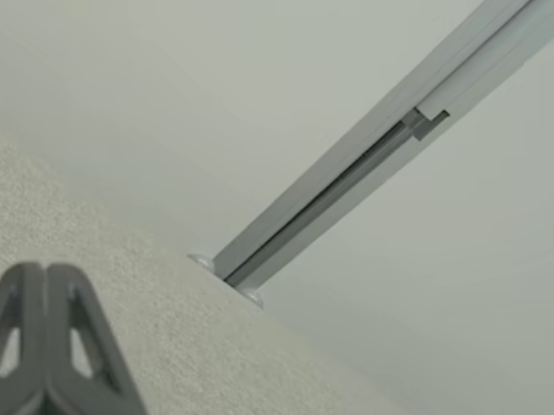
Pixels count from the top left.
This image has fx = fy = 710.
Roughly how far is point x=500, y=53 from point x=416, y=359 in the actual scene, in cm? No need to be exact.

About 35 cm

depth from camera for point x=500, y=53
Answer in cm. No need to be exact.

About 73 cm

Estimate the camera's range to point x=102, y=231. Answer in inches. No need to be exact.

About 16 in

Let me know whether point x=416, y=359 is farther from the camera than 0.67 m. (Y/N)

Y

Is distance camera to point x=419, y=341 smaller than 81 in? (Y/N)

Y

